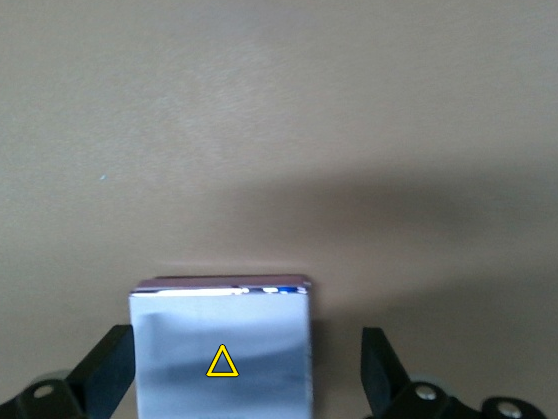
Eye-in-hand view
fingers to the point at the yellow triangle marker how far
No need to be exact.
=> 15mm
